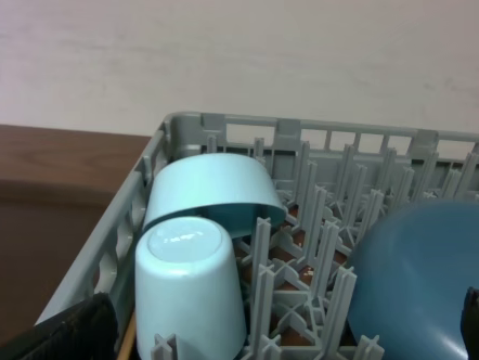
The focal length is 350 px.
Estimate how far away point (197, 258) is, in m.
0.199
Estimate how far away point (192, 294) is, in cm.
19.6
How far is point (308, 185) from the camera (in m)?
0.401
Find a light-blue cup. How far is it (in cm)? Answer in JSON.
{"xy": [215, 185], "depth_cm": 25.4}
